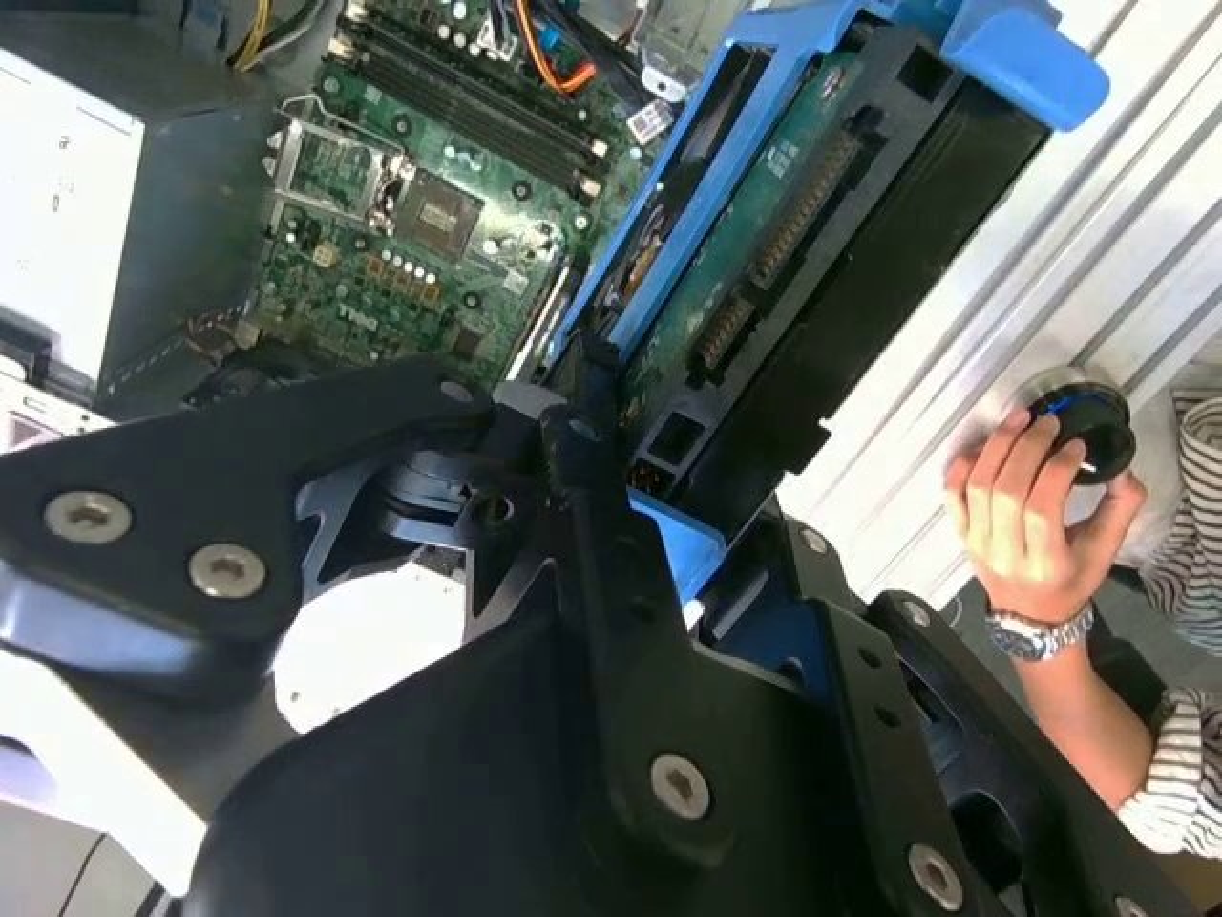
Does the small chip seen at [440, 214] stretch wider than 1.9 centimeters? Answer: yes
